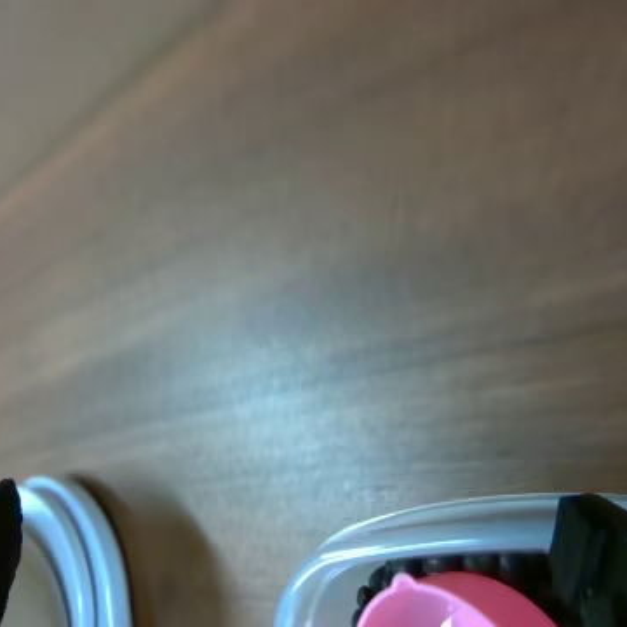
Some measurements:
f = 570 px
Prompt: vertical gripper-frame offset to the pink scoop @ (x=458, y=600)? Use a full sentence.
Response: The gripper's vertical error to the pink scoop @ (x=458, y=600), expressed in its own frame, is 64mm down.

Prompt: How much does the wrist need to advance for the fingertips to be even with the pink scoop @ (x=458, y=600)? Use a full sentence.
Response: The forward distance from the fingertips along the approach axis to the pink scoop @ (x=458, y=600) is 36mm.

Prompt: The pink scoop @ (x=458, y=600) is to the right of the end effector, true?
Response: Yes

